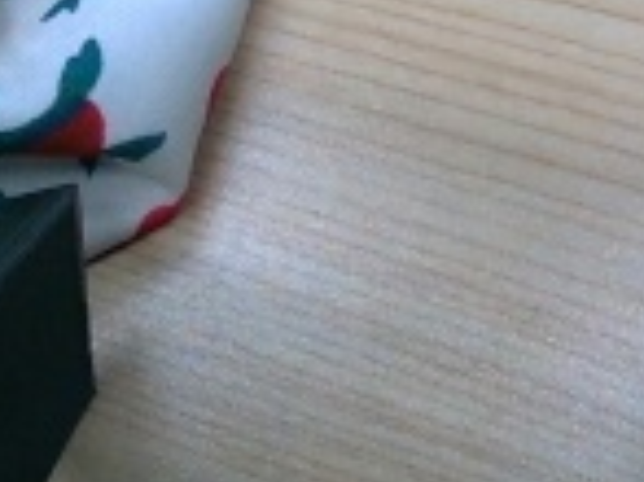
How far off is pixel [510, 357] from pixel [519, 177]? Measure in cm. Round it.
2 cm
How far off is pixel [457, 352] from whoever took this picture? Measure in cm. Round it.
11 cm
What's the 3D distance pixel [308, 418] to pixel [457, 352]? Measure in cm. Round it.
2 cm
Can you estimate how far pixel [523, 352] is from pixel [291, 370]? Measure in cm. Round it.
3 cm
